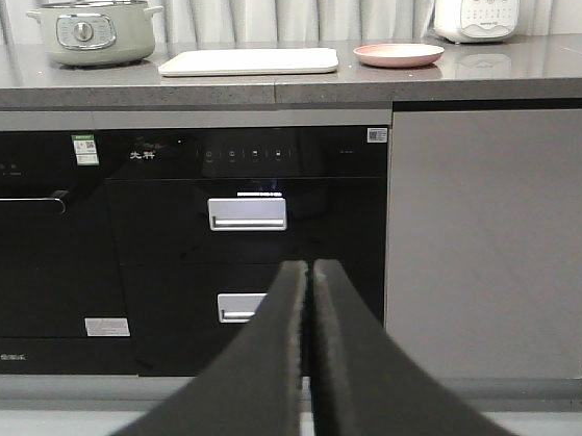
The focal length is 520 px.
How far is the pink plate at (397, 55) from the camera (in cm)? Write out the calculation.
Actual size ≈ 17.2 cm
Endpoints: (357, 55), (440, 55)
Apparent size = 440 - 357 = 83 px
Distance from the camera = focal length * actual size / apparent size = 520 * 17.2 / 83 = 107.8 cm
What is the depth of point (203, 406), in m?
0.06
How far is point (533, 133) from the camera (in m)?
1.00
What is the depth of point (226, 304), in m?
1.19
